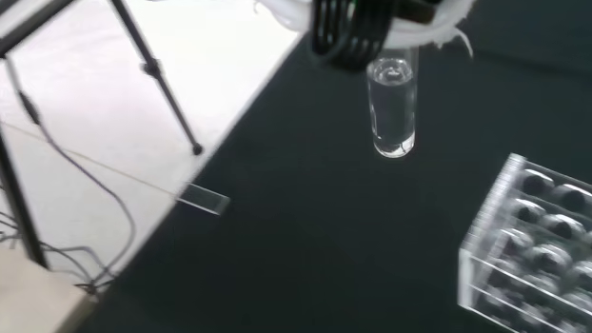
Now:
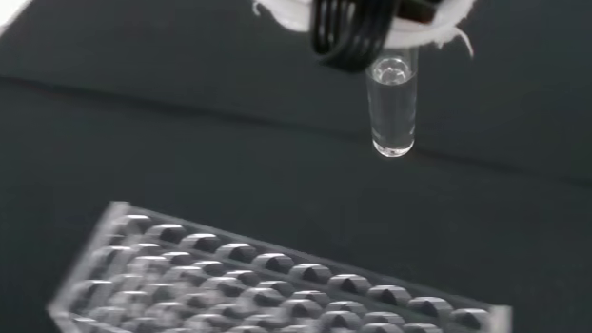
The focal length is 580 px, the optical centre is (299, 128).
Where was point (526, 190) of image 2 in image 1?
out of view
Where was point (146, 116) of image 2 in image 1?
[495, 71]
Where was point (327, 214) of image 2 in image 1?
out of view
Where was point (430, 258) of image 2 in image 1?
out of view
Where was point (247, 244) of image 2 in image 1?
out of view
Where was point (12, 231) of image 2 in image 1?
[375, 169]
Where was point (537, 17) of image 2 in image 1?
out of view
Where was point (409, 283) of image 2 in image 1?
out of view
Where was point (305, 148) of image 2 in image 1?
out of view
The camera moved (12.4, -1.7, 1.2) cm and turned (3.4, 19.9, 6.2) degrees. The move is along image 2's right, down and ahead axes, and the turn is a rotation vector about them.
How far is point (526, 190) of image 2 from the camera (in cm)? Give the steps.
Match in image 1: out of view, so can't triangulate
Depth ≈ 48.5 cm
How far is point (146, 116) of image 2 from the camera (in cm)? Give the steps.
Match in image 1: (495, 71)
Lens distortion: small
Corrected for the turn = (495, 71) rotated by (-3.4, -19.9, -6.2) degrees = (282, 99)
Shift in x = 282 - 146 = 136 px
Pixels from centre = 282 - 299 = -17 px
Depth = (focal length * move right - pixels from centre * move ahead) / shift = (580 * 12.4 - (-17) * 1.2) / 136 = (7192 - (-20.4)) / 136 = 7212.4 / 136 = 53.0 cm
